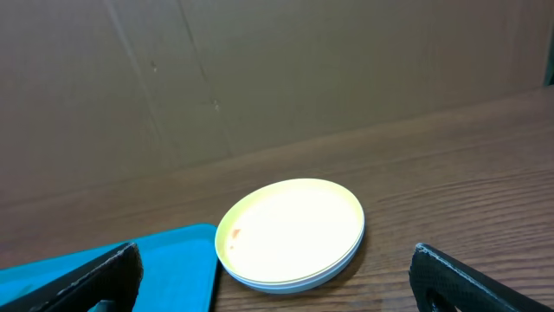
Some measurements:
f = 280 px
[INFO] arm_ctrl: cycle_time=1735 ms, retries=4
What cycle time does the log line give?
1735 ms
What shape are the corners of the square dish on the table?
The dish is round, not square.
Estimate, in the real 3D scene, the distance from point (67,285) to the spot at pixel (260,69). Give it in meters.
Approximately 0.546 meters.
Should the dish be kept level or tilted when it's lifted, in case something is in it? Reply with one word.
Level
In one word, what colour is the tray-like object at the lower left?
Blue
